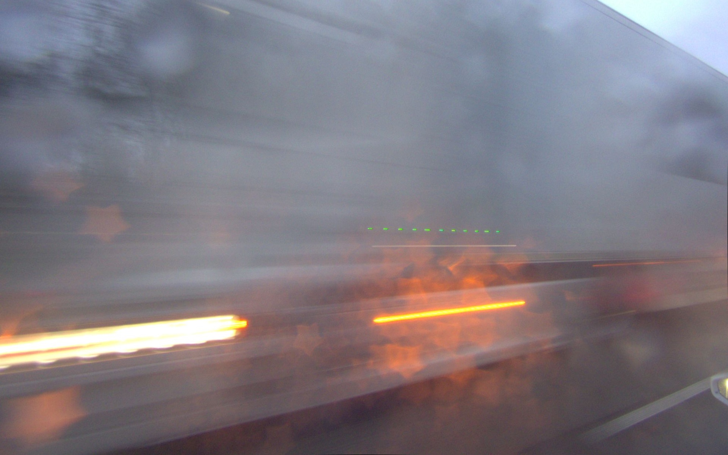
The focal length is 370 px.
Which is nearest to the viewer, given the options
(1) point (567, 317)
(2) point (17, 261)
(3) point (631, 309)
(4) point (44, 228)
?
(1) point (567, 317)

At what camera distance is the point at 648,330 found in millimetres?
5362

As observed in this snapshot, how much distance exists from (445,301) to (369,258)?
3.04 ft

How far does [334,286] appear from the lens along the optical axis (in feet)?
9.19

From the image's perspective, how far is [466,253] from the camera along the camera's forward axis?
3439 mm

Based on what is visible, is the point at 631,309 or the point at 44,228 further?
the point at 44,228

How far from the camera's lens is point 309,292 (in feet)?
8.86

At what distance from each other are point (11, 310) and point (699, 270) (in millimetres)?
11513

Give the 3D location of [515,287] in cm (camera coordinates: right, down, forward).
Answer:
(152, 57, 381)

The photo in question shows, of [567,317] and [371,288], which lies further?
[567,317]

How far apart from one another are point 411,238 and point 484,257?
0.87 metres

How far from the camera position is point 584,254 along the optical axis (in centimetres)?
431

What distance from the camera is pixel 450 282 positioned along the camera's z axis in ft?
10.8

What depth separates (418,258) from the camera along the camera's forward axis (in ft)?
10.6

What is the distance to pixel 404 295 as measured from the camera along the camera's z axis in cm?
302

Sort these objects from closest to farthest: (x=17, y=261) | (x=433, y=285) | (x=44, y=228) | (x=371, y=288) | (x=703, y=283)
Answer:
(x=371, y=288), (x=433, y=285), (x=703, y=283), (x=17, y=261), (x=44, y=228)

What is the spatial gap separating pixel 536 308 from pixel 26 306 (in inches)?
326

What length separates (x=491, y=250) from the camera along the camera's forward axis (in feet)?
11.9

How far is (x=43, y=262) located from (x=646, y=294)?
10782mm

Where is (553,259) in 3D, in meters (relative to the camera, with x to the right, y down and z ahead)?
(2.02, 0.30, 4.03)

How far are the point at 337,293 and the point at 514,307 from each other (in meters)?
1.97

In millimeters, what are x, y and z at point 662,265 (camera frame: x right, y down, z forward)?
(4230, 478, 5336)

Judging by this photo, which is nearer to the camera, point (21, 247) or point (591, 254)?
point (591, 254)
